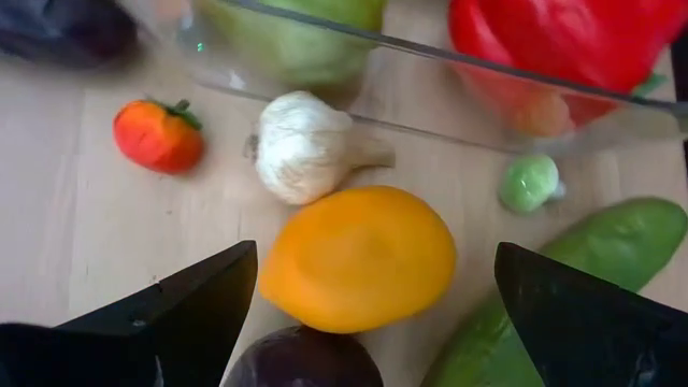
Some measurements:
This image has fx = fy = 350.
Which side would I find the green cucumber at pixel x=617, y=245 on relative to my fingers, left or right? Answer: Right
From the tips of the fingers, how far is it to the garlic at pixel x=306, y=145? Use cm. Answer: Roughly 4.9 centimetres
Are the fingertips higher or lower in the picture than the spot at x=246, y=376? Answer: Higher
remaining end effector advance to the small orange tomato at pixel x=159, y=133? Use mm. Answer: Roughly 42 millimetres
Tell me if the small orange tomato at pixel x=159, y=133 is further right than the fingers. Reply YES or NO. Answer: NO
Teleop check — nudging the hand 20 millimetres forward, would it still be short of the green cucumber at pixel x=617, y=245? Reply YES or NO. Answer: YES
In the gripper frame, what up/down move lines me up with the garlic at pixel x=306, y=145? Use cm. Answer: 2.9 centimetres up
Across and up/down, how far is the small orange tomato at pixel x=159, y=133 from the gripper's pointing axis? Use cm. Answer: 8.5 centimetres left, 3.2 centimetres up
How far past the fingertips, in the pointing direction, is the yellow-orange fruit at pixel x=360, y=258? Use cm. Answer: Roughly 0.7 centimetres
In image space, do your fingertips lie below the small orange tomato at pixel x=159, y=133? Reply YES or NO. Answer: YES
